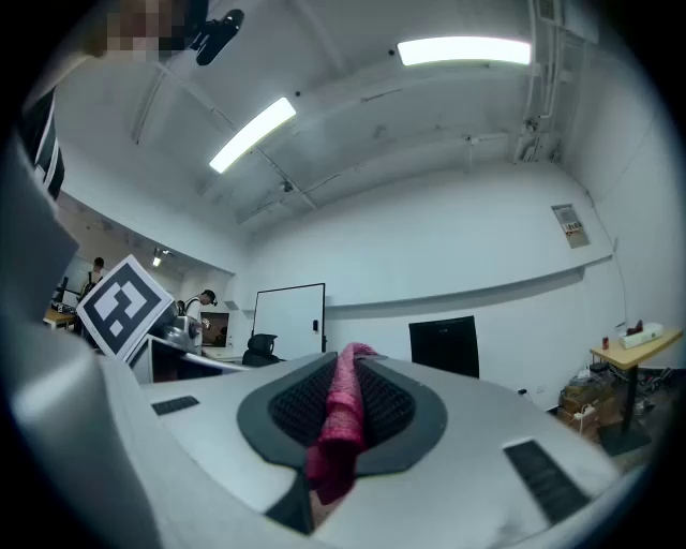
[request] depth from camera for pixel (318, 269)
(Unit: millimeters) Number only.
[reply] 2038
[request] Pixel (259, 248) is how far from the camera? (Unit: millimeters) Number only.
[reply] 2850
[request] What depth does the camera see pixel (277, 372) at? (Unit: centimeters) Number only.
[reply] 7
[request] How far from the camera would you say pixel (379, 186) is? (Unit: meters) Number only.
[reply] 2.05
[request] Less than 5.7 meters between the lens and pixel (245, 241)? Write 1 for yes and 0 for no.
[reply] 1
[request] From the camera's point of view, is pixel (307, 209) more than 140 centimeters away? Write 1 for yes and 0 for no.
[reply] 1
